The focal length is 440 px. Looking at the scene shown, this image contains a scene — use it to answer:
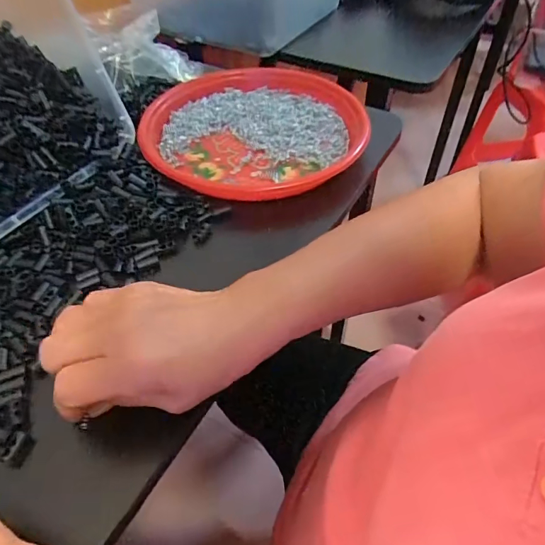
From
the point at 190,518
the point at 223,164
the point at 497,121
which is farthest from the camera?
the point at 497,121

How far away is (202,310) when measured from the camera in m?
0.27

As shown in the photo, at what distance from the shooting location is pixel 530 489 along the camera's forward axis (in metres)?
0.17

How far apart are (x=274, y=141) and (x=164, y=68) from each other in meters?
0.17

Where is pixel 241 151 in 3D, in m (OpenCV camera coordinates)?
(-0.034, -0.130, 0.472)

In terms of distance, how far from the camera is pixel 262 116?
1.667ft

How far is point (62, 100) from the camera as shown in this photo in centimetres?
41.4

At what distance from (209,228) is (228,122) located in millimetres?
174

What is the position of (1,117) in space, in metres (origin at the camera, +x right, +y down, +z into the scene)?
(-0.235, -0.134, 0.384)

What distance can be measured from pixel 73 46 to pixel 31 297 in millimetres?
230

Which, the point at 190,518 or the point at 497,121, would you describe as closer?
the point at 190,518

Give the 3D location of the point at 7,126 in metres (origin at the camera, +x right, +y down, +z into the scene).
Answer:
(-0.229, -0.127, 0.382)

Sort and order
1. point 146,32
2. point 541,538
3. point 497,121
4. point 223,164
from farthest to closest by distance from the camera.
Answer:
1. point 497,121
2. point 146,32
3. point 223,164
4. point 541,538

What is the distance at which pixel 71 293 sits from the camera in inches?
13.51

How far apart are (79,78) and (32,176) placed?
10.5 centimetres

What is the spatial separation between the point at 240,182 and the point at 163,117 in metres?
0.14

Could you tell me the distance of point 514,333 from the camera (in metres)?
0.22

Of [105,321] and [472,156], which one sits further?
[472,156]

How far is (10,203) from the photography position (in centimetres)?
37.1

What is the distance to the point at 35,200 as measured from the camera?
0.38m

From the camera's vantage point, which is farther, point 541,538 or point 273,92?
point 273,92

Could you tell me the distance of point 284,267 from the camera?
309mm

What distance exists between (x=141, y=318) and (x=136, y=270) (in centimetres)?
12.2
